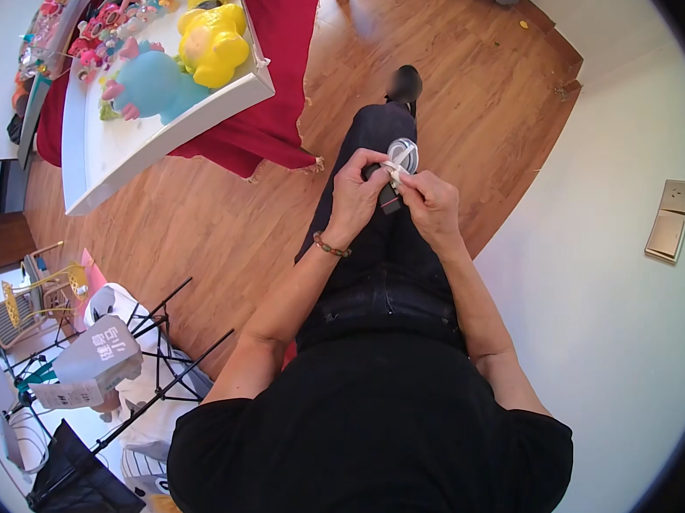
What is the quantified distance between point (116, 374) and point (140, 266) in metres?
0.73

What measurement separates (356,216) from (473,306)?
20.4cm

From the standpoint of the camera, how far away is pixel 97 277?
1237 millimetres

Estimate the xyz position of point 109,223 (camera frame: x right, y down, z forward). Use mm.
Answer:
(-1404, -182, 1161)

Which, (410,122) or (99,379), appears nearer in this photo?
(410,122)

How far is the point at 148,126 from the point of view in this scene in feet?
0.78

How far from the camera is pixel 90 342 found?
0.62m

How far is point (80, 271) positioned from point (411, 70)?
2.19m

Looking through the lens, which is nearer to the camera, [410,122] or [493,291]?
[410,122]

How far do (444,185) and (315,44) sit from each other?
40.30 inches

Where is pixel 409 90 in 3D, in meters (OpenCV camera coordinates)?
(0.223, -0.512, 0.706)

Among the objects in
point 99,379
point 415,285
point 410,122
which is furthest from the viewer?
point 99,379

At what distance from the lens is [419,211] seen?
1.072 ft

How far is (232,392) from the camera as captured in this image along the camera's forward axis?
0.23 meters

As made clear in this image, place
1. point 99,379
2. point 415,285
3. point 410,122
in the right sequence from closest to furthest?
point 415,285 → point 410,122 → point 99,379

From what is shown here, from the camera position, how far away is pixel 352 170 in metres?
0.33

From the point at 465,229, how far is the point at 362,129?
73.0 centimetres

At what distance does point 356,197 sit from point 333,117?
74.7 cm

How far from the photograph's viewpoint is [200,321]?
46.45 inches

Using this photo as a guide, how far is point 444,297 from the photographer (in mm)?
391

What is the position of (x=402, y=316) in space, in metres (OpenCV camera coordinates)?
(0.086, 0.086, 0.371)

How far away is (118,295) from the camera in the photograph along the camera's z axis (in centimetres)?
115.8
